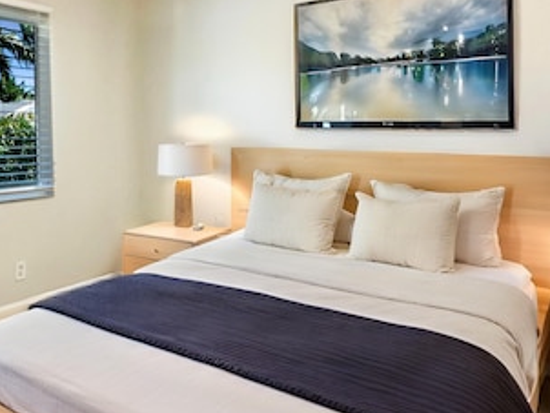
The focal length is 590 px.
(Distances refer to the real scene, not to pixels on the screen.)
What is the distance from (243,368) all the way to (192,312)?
0.51 meters

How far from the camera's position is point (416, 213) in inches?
117

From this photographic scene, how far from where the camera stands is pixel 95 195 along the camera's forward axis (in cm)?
434

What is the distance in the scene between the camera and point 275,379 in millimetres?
1612

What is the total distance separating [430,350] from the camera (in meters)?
1.87

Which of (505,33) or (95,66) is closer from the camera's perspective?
(505,33)

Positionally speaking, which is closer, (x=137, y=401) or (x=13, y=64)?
(x=137, y=401)

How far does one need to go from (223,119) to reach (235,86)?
0.24m

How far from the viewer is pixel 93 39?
4.23 m

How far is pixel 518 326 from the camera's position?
230cm

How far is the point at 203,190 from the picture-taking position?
436cm

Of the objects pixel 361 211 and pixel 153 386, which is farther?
pixel 361 211

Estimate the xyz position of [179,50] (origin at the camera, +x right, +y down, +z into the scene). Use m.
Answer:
(-0.72, -1.14, 4.38)

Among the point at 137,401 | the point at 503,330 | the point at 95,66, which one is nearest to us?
the point at 137,401

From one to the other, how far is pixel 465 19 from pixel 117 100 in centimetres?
244

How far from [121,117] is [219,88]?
0.86m

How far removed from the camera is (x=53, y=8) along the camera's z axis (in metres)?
3.88

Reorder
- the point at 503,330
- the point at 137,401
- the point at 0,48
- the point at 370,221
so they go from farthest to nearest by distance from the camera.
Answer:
the point at 0,48
the point at 370,221
the point at 503,330
the point at 137,401

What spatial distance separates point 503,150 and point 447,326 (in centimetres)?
149

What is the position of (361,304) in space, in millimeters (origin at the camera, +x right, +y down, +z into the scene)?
(320, 385, 2347)

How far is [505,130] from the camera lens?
10.8 ft

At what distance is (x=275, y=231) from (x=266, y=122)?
100 centimetres

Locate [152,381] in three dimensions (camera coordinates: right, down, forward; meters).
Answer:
(-0.35, 0.50, 1.62)
